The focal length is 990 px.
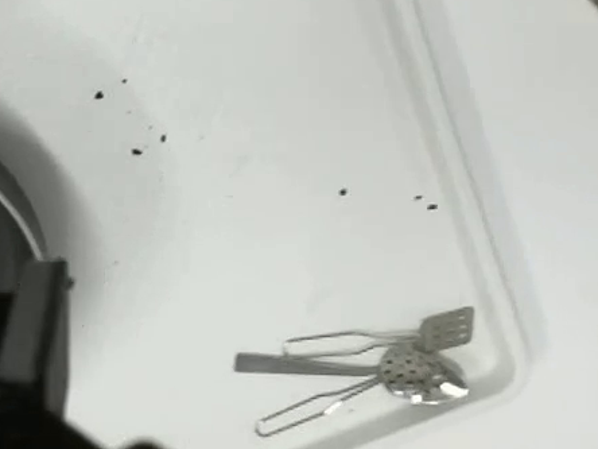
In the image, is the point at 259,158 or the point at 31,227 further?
the point at 259,158

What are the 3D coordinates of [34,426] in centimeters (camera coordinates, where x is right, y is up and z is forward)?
(-3.0, -2.3, 10.8)

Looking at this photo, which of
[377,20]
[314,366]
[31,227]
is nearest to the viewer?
[31,227]

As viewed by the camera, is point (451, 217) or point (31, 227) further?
point (451, 217)

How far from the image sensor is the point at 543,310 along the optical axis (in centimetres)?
79.8

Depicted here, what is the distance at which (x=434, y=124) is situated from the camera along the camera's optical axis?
718 millimetres

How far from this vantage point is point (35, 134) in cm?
66.6

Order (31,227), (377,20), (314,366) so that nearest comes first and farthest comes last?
(31,227) → (377,20) → (314,366)

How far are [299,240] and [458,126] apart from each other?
140 mm

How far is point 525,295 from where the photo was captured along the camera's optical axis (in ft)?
2.59

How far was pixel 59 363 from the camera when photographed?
0.452 feet

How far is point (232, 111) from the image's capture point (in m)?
0.69

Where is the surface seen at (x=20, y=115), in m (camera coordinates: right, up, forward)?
(-0.191, 0.075, 0.659)

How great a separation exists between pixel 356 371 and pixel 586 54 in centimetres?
28.5

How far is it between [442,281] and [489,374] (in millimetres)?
83

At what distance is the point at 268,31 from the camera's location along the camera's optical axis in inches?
26.78

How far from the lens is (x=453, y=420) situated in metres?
0.79

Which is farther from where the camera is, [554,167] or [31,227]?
[554,167]

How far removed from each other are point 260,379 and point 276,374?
0.01 metres

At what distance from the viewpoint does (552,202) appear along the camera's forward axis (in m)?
0.77

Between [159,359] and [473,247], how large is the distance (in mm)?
247

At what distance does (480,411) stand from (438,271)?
0.12m

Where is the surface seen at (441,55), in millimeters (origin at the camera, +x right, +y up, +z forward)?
(98, 119, 713)
